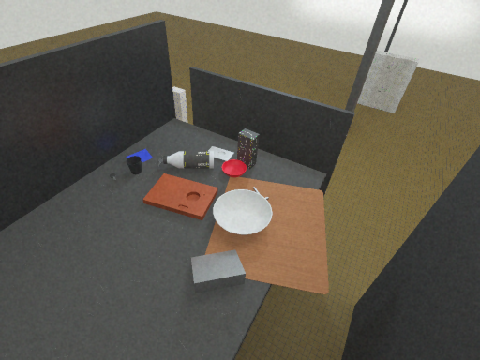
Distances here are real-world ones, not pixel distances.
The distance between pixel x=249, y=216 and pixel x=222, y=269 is 215 millimetres.
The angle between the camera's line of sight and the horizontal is 42 degrees.
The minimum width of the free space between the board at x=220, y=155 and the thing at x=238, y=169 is 12 millimetres.
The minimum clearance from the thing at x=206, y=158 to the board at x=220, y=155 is 18 millimetres.
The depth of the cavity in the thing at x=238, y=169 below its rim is 16 millimetres.
